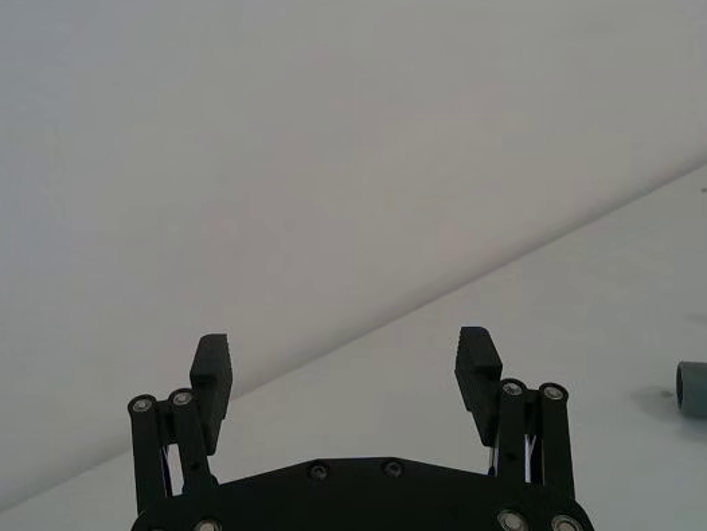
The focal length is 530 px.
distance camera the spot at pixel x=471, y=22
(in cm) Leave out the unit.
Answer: 43.7
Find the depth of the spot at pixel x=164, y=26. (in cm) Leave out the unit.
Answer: 32.3
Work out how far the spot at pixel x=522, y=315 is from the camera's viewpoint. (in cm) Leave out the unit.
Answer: 44.0
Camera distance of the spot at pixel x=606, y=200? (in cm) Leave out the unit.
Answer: 61.4
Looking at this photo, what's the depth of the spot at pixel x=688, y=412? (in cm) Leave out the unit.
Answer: 33.1
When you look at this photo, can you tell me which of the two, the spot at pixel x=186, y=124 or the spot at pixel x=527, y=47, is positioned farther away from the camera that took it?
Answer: spot at pixel x=527, y=47
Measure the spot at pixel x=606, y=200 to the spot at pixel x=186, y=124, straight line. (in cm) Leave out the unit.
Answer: 48.0
